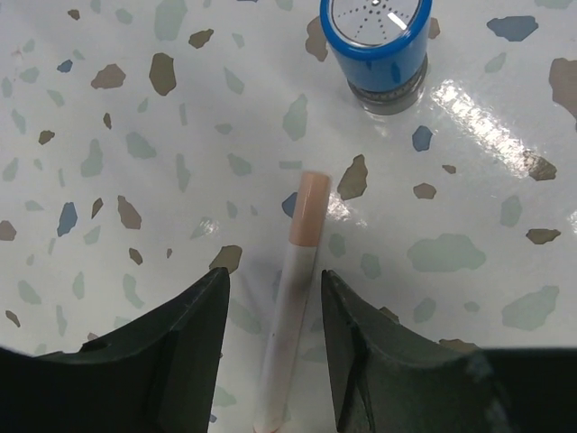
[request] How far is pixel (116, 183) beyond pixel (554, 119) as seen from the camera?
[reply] 6.2 centimetres behind.
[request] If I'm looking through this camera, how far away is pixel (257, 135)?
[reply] Roughly 16.0 centimetres from the viewpoint.
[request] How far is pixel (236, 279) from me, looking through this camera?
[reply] Its depth is about 16.7 centimetres.
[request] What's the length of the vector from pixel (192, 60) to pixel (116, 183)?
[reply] Just about 7.5 centimetres.
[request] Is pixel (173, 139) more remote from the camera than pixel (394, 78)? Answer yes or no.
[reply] Yes.
